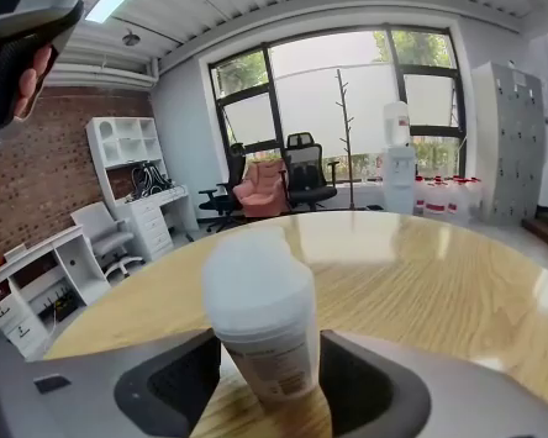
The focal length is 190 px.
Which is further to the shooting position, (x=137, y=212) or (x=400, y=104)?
(x=137, y=212)

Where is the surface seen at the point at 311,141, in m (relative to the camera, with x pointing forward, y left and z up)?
(2.292, -0.480, 0.996)

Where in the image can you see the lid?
(258, 276)

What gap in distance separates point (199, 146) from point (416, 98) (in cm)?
320.9

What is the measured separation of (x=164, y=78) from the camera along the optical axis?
246.6 centimetres

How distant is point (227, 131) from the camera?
9.330ft

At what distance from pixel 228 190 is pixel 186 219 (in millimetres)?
1087

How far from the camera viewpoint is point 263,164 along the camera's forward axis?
2584mm

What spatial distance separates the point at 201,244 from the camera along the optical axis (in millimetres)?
298

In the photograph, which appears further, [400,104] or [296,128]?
[296,128]

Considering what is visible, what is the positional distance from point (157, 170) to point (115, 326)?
2.689m

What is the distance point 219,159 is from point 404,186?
249.8 cm

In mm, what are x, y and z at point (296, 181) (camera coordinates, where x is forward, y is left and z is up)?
(2416, -299, 487)

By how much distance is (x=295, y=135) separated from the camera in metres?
2.312

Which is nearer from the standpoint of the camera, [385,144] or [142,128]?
[385,144]

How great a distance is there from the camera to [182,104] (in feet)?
8.397

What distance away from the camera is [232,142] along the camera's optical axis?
2.902m

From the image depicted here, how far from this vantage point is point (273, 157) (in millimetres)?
2802
